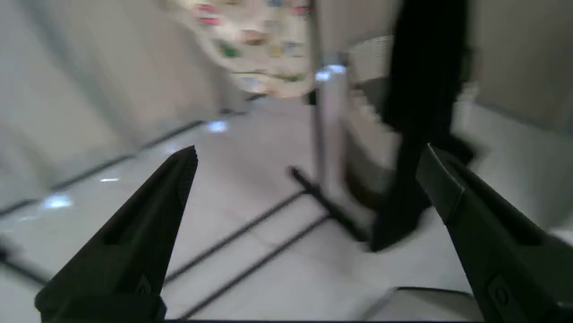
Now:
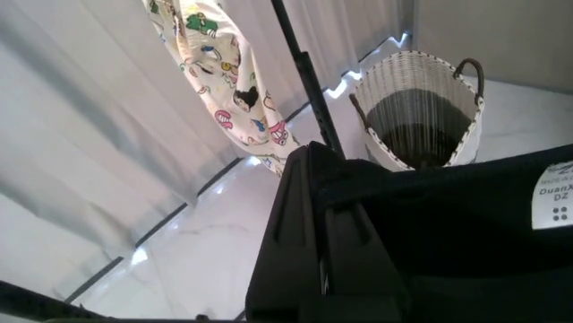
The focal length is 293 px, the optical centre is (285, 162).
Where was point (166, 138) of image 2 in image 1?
[124, 74]
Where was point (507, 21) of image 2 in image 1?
[489, 43]
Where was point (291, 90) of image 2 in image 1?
hidden
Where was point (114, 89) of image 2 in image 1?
out of view
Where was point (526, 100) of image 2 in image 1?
[491, 122]
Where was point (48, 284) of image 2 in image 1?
out of view
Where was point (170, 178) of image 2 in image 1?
[117, 120]
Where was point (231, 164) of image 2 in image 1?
[190, 125]
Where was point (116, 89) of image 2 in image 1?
out of view
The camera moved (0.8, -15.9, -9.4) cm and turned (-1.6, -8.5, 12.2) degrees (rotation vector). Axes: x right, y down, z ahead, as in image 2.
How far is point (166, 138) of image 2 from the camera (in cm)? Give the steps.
In image 1: (124, 74)
Lens distortion: small
With the camera's turn undone = (124, 74) rotated by (1.6, 8.5, -12.2) degrees = (161, 101)
Disparity in y = 101 - 138 = -37 px
Pixels from centre = 101 - 162 = -61 px
Depth = (focal length · move down - pixels from centre · move ahead) / disparity = (293 · (-15.9) - (-61) · (-9.4)) / (-37) = (-4658.7 - 573.4) / (-37) = -5232.1 / (-37) = 141.4 cm
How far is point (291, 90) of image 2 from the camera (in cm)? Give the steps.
In image 1: hidden, so can't triangulate
Depth ≈ 163.3 cm
